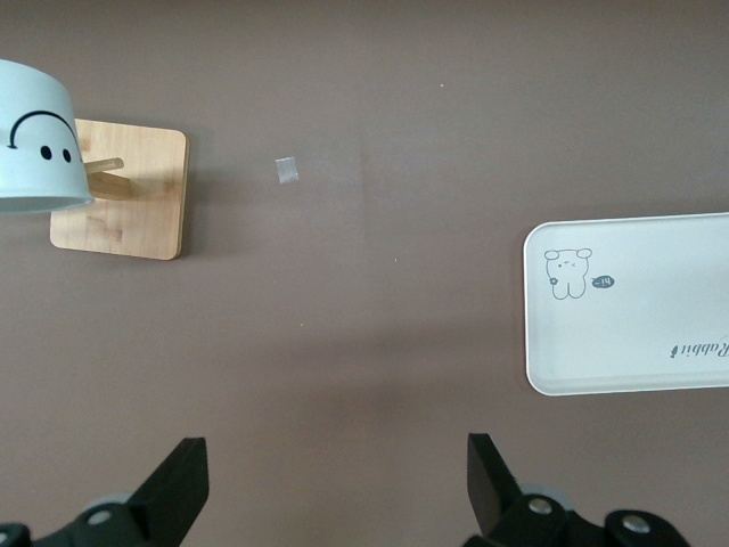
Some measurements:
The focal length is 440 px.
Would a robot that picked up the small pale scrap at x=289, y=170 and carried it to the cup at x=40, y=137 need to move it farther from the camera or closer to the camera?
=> closer
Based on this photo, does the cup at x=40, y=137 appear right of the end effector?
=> no
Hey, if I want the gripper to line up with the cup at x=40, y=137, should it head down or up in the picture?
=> up
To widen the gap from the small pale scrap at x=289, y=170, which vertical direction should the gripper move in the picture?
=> down
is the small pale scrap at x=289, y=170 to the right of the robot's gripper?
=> no
